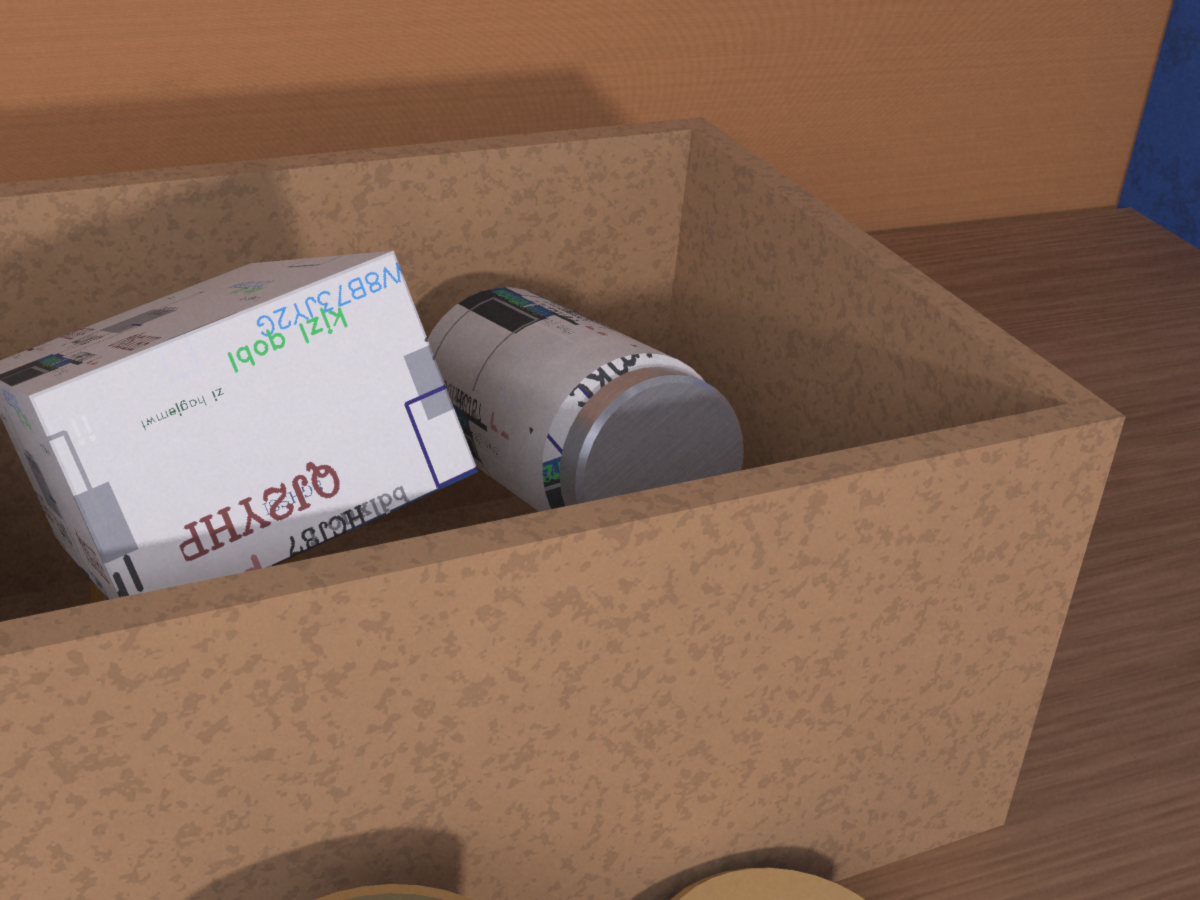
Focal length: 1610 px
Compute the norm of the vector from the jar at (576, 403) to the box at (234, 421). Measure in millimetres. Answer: The distance is about 138 mm.
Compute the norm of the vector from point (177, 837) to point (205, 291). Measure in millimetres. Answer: The distance is about 195 mm.
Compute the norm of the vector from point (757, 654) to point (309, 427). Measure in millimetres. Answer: The distance is about 145 mm.
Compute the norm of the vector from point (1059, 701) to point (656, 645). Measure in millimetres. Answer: The distance is about 259 mm.
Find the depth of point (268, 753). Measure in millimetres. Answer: The camera is 400 mm from point (268, 753).
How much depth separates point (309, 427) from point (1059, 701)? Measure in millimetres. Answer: 216 mm farther.
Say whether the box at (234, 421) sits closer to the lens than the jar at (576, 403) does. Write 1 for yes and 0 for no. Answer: 1
